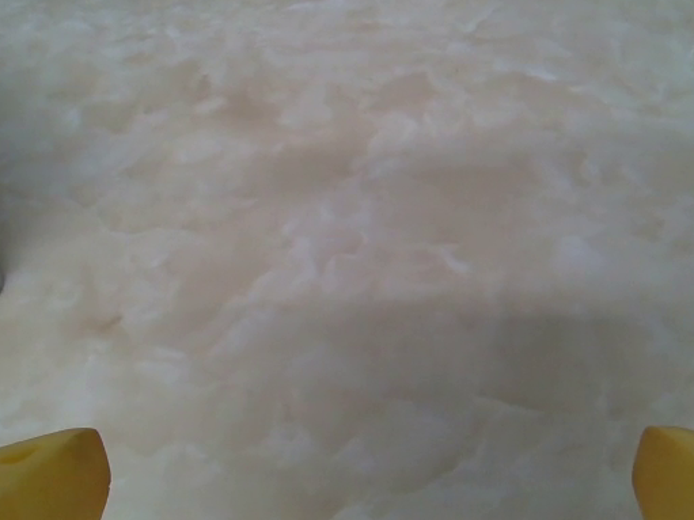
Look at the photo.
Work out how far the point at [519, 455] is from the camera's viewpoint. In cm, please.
17.6
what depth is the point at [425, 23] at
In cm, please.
30.4
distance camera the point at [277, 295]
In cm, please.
22.3
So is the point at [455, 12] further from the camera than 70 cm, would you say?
No.
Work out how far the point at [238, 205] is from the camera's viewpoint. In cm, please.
25.1
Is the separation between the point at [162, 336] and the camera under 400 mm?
Yes.
